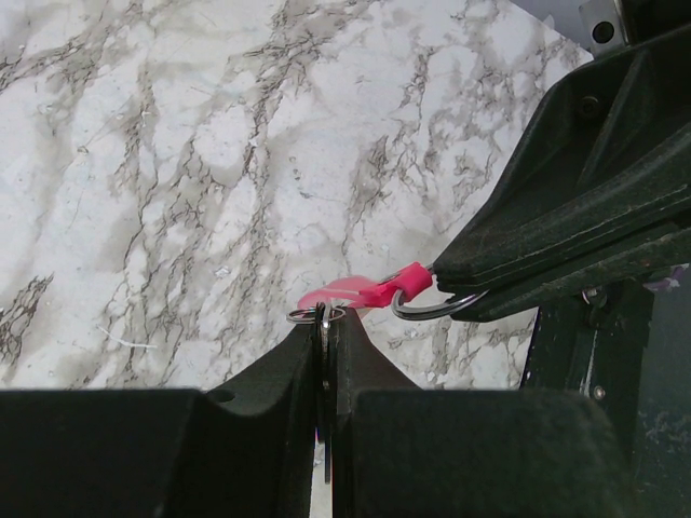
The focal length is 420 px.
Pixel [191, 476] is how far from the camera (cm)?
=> 3.0
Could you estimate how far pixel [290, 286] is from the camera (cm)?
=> 34.3
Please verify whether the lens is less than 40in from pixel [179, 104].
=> Yes
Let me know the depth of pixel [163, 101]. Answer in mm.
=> 360
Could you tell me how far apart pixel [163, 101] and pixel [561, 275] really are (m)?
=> 0.367
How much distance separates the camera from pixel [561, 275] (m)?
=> 0.090
